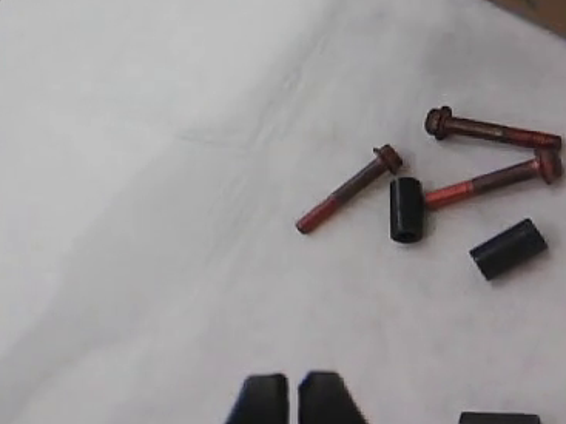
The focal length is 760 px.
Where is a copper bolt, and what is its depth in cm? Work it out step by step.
Position in the image: (543, 167)
Edges: (428, 193), (560, 163)
Span in pixels = √((560 - 428)² + (193 - 163)²) = 135 px
True span ≈ 6.9 cm
Distance from the camera = focal length · true span / span in pixels = 760 · 6.9 / 135 = 38.8 cm
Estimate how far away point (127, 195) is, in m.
0.537
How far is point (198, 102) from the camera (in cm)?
54.2
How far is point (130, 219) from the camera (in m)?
0.524
